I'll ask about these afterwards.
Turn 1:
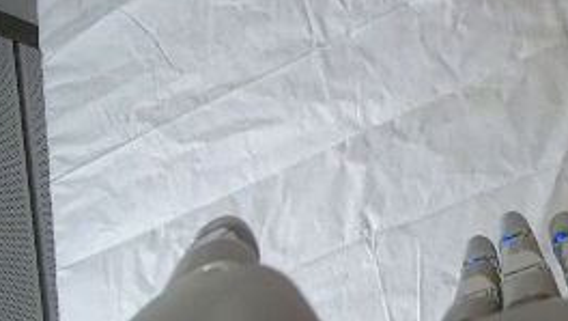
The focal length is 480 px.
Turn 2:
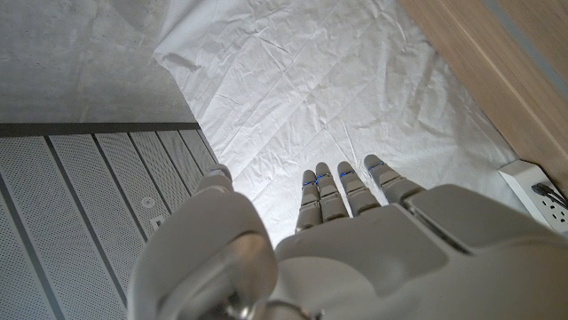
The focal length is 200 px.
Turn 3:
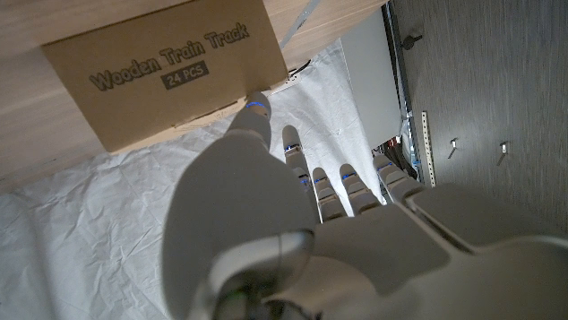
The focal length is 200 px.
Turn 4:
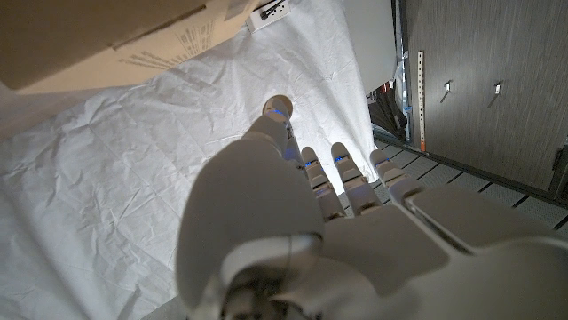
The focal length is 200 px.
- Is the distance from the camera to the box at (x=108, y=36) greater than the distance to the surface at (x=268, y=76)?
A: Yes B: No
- B
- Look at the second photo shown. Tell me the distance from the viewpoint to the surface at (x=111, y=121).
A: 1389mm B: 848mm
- A
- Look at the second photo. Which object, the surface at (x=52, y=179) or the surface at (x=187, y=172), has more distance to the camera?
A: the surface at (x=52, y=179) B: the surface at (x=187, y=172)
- B
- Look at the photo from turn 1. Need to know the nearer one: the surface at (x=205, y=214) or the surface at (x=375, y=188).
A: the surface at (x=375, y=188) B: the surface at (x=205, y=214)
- A
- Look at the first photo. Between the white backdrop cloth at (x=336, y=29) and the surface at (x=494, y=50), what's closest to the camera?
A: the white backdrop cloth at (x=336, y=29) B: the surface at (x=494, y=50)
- B
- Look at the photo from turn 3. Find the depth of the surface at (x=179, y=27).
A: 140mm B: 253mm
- A
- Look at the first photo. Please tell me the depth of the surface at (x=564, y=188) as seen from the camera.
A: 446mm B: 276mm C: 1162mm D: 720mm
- A
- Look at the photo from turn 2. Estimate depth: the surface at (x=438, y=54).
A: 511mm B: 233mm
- A
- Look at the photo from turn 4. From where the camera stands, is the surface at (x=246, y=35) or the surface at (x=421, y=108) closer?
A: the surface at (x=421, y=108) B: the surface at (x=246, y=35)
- B
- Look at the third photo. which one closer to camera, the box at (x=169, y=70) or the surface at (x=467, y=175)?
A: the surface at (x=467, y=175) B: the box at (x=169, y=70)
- B
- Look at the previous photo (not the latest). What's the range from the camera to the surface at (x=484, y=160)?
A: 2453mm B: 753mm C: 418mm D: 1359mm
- D
